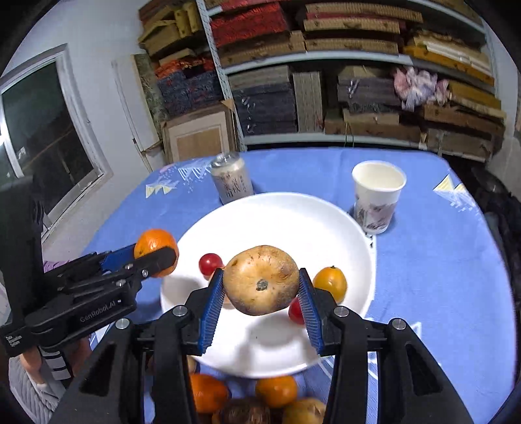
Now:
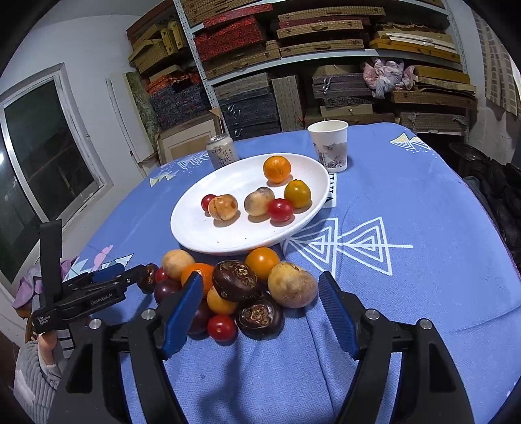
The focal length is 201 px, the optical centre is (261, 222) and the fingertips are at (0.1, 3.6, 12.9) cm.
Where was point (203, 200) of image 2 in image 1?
[202, 260]
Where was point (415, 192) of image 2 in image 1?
[462, 279]
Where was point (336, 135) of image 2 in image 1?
[390, 196]
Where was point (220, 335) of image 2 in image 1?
out of view
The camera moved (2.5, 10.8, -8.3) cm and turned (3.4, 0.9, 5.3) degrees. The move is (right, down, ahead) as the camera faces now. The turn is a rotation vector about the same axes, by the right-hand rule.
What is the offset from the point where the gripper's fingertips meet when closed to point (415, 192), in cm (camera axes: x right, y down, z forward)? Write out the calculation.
In image 1: (462, 279)
Lens distortion: too large to triangulate
Estimated depth ≈ 23.7 cm
Right of the camera ≈ 23.2 cm
Down from the camera ≈ -4.5 cm
From the fingertips = (right, down, depth) − fingertips = (23.2, -4.5, 23.7) − (0.1, 3.6, 12.9) = (23.1, -8.1, 10.8) cm
Would closing now pinch that exact spot? no
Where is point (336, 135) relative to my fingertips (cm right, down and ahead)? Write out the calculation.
In image 1: (390, 196)
Lens distortion: too large to triangulate
Estimated depth ≈ 28.8 cm
Right of the camera ≈ 12.1 cm
Down from the camera ≈ -14.1 cm
From the fingertips = (right, down, depth) − fingertips = (12.1, -14.1, 28.8) − (0.1, 3.6, 12.9) = (12.0, -17.7, 15.9) cm
Would closing now pinch that exact spot? no
